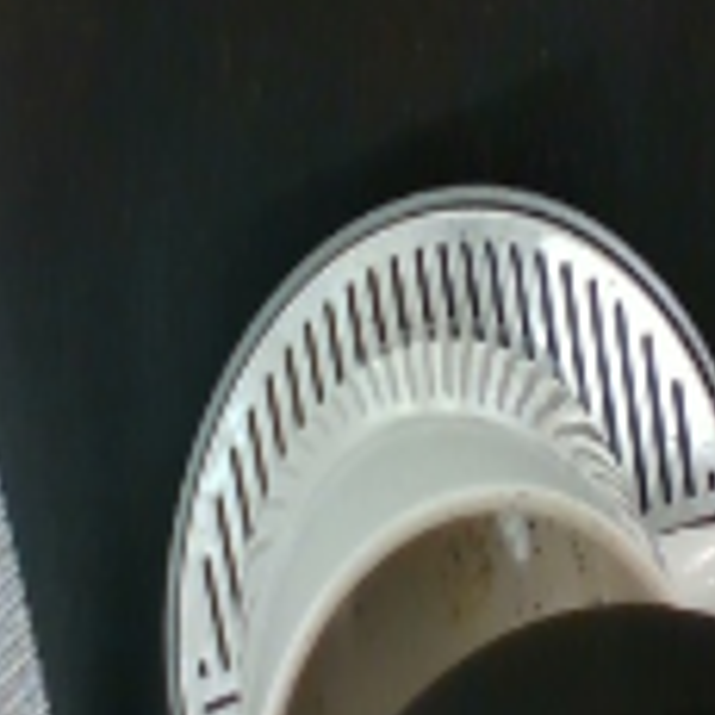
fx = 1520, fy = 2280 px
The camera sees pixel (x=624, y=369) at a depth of 37.4 cm.
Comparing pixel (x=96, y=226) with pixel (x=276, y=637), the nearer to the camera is pixel (x=276, y=637).
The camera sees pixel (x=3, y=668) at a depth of 40.1 cm.
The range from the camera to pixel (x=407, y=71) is 38.5 cm.
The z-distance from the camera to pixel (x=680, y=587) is 35.6 cm.
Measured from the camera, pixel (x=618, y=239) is 39.2 cm away.
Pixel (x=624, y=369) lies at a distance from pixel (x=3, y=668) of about 17.0 cm.
